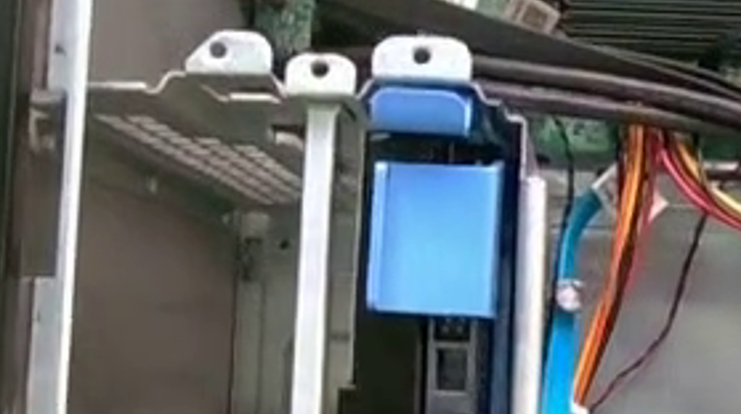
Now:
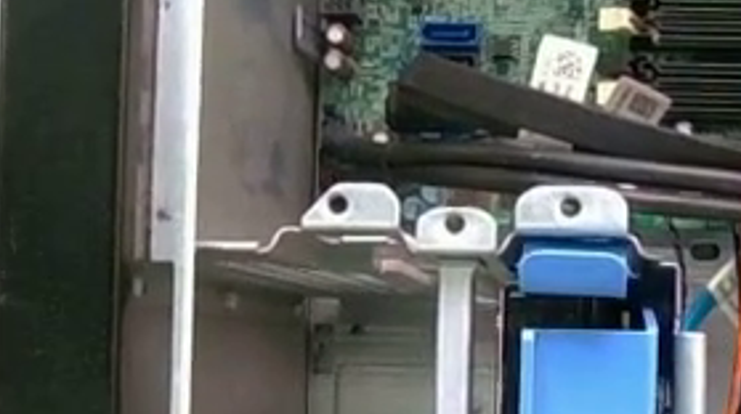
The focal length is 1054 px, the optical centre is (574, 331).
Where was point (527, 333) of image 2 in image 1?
[380, 165]
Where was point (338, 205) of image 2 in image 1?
[218, 51]
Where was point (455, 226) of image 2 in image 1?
[320, 71]
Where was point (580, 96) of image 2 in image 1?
[473, 4]
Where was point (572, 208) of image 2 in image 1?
[422, 56]
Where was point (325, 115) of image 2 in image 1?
hidden
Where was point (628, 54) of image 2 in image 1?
out of view
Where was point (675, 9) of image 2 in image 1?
out of view
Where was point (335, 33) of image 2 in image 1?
out of view
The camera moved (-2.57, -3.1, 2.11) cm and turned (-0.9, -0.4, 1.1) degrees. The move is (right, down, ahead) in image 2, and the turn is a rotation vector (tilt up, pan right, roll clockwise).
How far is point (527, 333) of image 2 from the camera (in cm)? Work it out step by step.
Match in image 1: (380, 165)
Lens distortion: small
With the camera's turn undone = (380, 165) rotated by (0.9, 0.4, -1.1) degrees = (384, 152)
Parallax in y = 152 - 333 = -181 px
Pixels from centre = 152 - 331 = -179 px
Depth = (focal length * move down - pixels from centre * move ahead) / parallax = (1054 * (-3.1) - (-179) * 2.11) / (-181) = (-3267.4 - (-377.69)) / (-181) = -2889.71 / (-181) = 16.0 cm
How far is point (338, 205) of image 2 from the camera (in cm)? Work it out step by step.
Match in image 1: (218, 51)
Lens distortion: small
With the camera's turn undone = (218, 51) rotated by (0.9, 0.4, -1.1) degrees = (219, 41)
Parallax in y = 41 - 205 = -164 px
Pixels from centre = 41 - 331 = -290 px
Depth = (focal length * move down - pixels from centre * move ahead) / parallax = (1054 * (-3.1) - (-290) * 2.11) / (-164) = (-3267.4 - (-611.9)) / (-164) = -2655.5 / (-164) = 16.2 cm
